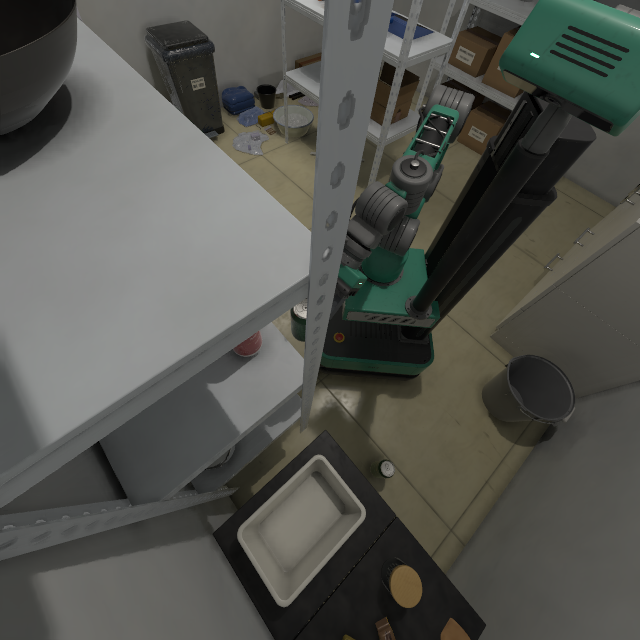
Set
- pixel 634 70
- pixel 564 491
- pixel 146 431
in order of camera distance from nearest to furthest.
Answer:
pixel 634 70, pixel 146 431, pixel 564 491

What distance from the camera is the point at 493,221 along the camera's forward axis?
61.0 cm

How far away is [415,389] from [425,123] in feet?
3.78

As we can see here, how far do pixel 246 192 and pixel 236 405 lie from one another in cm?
41.5

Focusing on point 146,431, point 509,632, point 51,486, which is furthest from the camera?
point 509,632

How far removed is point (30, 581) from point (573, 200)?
3166mm

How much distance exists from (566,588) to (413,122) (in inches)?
83.12

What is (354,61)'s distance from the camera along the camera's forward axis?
145 mm

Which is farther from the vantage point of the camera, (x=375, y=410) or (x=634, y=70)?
(x=375, y=410)

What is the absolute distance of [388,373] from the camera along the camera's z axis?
1368mm

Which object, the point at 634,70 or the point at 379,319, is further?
the point at 379,319

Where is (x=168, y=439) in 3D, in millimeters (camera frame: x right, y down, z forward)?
(-284, 224, 550)

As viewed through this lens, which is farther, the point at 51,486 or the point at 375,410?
the point at 375,410

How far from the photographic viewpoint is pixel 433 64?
2258 millimetres

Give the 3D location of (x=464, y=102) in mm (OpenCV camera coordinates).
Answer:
(318, -478, 645)

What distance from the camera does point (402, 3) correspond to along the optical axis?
2.54m

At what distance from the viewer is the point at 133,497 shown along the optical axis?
19.85 inches

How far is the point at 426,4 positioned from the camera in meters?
2.42

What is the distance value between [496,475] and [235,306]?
4.961 ft

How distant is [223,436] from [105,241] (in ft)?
1.33

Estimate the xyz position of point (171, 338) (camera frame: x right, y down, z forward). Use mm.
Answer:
(-122, 15, 242)

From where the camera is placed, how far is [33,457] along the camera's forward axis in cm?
19.8

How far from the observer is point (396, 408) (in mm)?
1403
